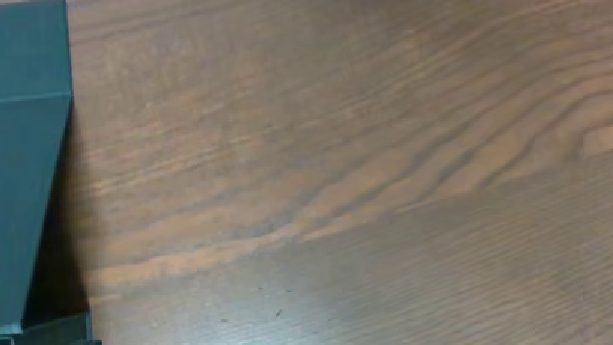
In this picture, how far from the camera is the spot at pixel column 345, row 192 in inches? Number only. 14.4
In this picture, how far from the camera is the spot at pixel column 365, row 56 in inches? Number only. 14.9
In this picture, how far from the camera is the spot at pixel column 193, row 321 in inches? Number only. 14.3
